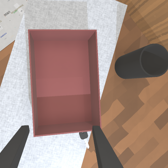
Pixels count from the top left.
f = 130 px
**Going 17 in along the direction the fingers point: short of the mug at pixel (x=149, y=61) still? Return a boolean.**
false

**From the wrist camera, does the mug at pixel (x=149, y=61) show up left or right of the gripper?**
right

